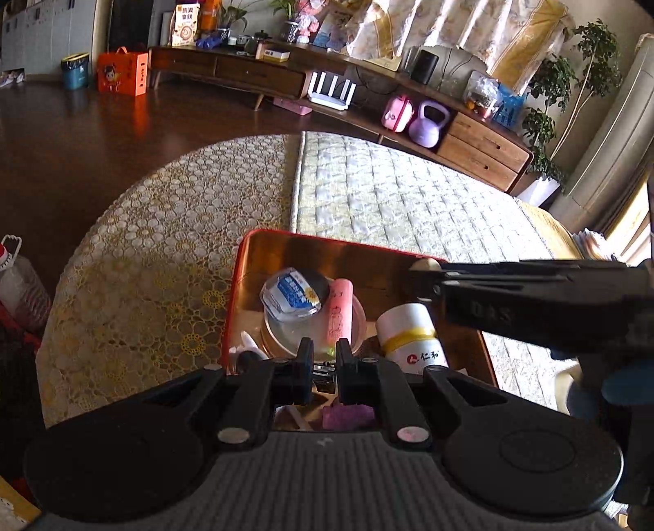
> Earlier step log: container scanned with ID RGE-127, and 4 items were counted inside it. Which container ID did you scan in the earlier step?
The container ID I scanned was RGE-127.
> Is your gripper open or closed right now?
My gripper looks open, with a gap between its two jaws.
> Depth check: is the blue label at pixel (292, 296) in front of the surface at (567, 232) from the camera's point of view?
yep
> how far the surface at (567, 232) from the red tin box at pixel (262, 239)
approximately 77.9 centimetres
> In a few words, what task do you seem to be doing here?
Picking items from a tray
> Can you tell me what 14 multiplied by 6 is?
14 multiplied by 6 is 84.
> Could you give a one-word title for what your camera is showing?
Tabletop
